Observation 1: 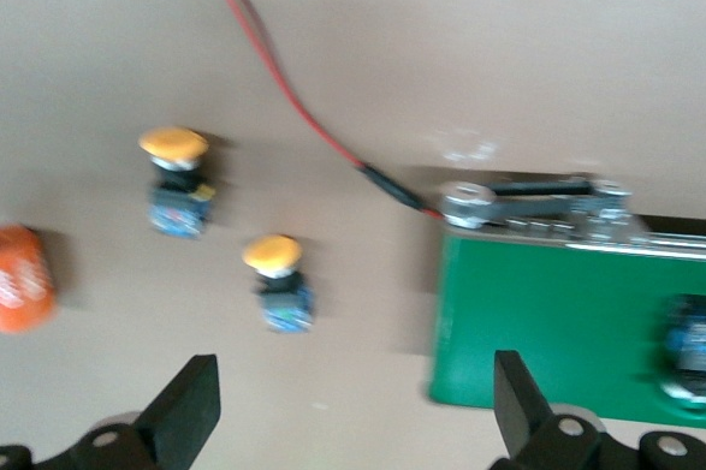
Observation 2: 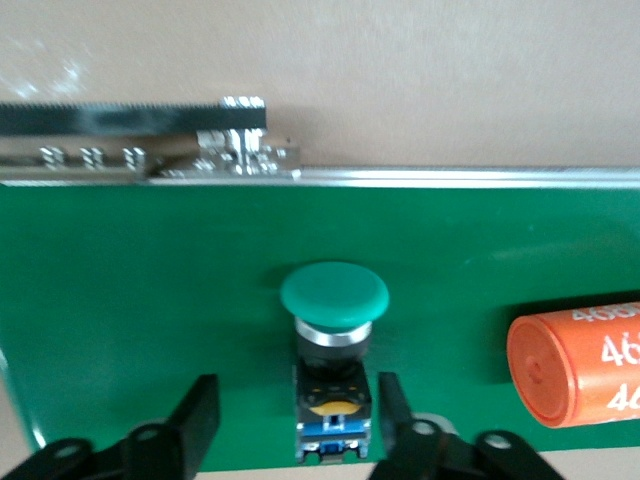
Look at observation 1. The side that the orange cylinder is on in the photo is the left.
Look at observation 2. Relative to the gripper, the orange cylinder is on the right.
